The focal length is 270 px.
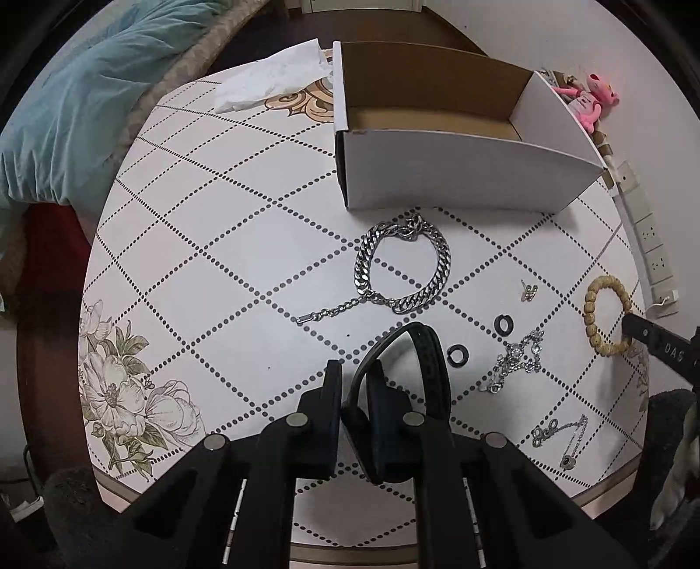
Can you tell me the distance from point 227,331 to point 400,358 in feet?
0.34

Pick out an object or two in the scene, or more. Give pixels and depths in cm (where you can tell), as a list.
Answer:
- open white cardboard box (455, 175): 13.4 cm
- thin necklace (568, 461)
- black strap bracelet (427, 350)
- silver chain bracelet (400, 272)
- small gold earring (529, 292): 15.2 cm

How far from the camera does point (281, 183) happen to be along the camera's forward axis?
17.5 centimetres

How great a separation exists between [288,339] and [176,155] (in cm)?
21.1

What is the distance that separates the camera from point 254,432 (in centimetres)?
13.6

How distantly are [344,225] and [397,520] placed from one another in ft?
0.62

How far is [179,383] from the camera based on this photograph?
0.469 feet

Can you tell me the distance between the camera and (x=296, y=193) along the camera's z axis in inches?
6.80

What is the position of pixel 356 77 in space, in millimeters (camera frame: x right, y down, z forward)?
(4, -176, 162)

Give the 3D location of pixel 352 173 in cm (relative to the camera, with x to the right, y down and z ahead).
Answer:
(0.0, -6.6, 13.2)

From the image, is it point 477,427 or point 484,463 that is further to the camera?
point 477,427

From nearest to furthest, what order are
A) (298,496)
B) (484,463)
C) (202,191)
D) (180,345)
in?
(484,463) → (298,496) → (180,345) → (202,191)

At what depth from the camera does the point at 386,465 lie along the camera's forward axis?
66 mm

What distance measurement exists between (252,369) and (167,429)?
0.08 metres

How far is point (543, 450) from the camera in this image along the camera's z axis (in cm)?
12.6

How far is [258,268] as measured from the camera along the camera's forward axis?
6.30 inches

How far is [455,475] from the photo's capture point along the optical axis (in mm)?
54
